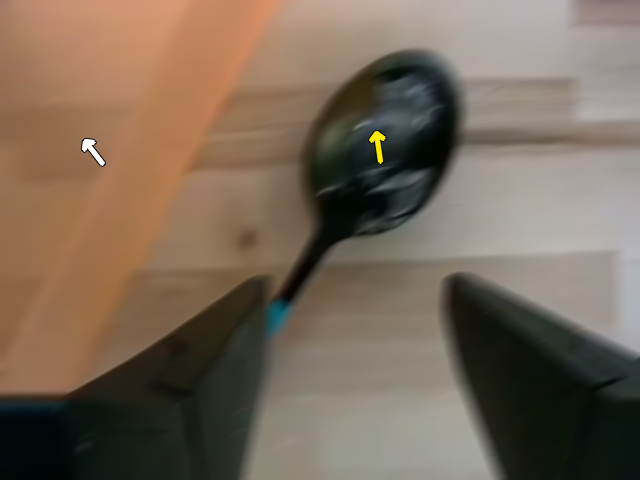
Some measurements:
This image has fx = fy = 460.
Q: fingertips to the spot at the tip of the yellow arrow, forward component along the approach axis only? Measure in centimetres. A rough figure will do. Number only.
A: 4
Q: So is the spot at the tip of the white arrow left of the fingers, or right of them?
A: left
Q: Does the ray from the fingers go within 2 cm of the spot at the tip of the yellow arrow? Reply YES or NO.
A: NO
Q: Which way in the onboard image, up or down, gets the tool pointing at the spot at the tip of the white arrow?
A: up
